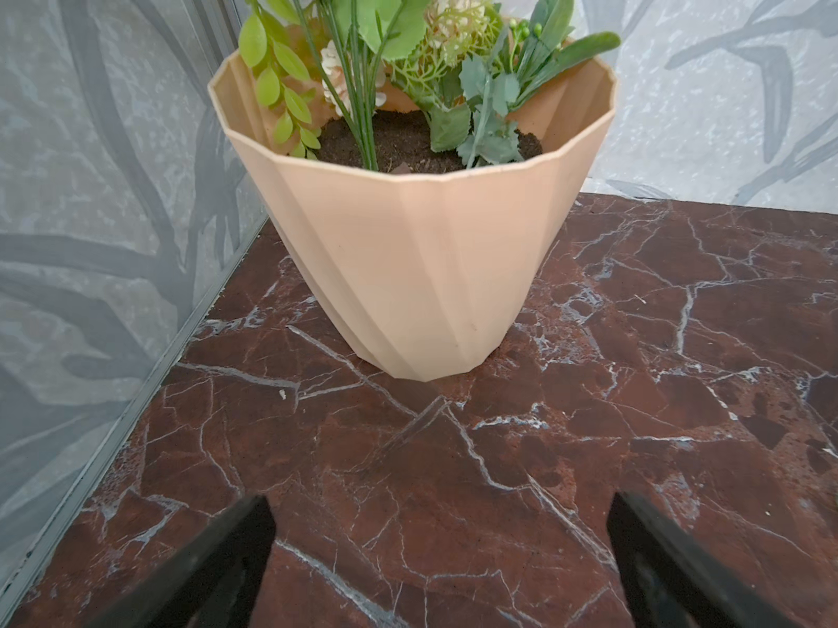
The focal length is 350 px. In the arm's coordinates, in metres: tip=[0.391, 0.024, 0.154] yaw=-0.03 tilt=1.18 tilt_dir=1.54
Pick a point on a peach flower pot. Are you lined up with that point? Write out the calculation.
Peach flower pot: pixel (418, 254)
Going straight down, the gripper lands at: (436, 576)
Error right in the image ≈ -0.010 m
Error up in the image ≈ 0.090 m
Image right, in the arm's axes = (cos(yaw), sin(yaw)) = (cos(-0.03), sin(-0.03)) = (1.000, -0.030)
Image up, in the arm's axes = (-sin(yaw), cos(yaw)) = (0.030, 1.000)
Move = error right × image right + error up × image up = -0.010 × (1.000, -0.030) + 0.090 × (0.030, 1.000) = (-0.007, 0.090) m
Goal = tip + move = (0.391, 0.024) + (-0.007, 0.090) = (0.384, 0.114) m
Distance to move = √((-0.007)² + 0.090²) = 0.090 m
Lined up (within 0.02 m)? 0.090 ≥ 0.02, so no
